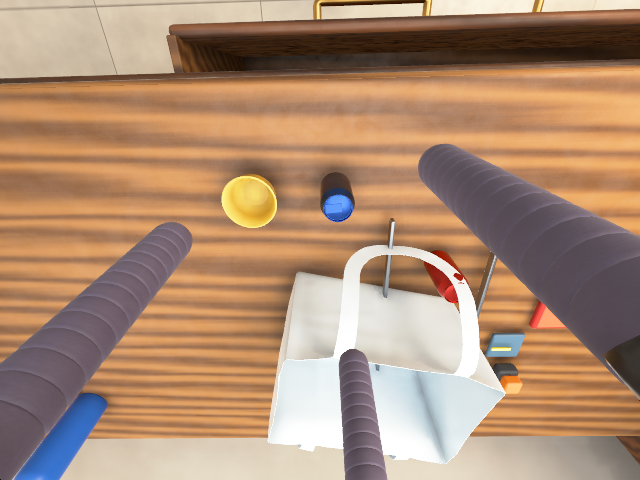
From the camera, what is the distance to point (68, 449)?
0.70 meters

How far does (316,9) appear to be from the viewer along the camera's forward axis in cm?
68.1

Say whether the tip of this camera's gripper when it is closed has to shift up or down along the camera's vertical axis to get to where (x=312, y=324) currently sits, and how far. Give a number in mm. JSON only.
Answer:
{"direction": "down", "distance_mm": 132}

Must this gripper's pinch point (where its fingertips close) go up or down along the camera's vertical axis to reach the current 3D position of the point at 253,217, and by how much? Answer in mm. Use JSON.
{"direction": "up", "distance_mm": 50}

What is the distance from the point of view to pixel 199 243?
1.881 feet

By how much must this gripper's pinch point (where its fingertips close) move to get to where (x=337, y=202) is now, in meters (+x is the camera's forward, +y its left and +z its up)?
(0.275, -0.025, 0.064)

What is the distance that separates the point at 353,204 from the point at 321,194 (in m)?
0.05

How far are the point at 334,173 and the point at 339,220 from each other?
99mm

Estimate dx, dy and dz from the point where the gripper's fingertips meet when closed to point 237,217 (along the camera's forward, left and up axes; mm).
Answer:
(355, 141, 49)

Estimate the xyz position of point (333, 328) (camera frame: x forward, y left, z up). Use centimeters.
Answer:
(49.4, -2.3, -15.1)

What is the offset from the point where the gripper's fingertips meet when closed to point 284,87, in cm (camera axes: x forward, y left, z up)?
(30.0, 5.4, 24.2)

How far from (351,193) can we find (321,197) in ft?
0.15

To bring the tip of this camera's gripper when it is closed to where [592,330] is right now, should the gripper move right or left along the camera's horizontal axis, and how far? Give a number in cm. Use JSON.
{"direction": "right", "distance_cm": 3.7}

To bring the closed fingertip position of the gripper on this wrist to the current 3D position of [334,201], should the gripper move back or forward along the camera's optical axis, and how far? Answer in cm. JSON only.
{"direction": "forward", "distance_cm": 27.4}

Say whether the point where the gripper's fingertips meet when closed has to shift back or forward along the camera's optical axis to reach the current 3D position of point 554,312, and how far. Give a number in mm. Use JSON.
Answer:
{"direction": "back", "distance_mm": 93}

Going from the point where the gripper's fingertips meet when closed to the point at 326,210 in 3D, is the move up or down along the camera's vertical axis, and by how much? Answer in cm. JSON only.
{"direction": "up", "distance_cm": 5.3}

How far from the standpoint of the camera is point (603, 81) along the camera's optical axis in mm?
434

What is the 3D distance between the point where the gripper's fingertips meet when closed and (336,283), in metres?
0.46

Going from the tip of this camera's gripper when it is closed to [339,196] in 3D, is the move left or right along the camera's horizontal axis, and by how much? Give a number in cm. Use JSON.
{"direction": "right", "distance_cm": 2.8}

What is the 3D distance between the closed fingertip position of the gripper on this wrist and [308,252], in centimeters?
44.2
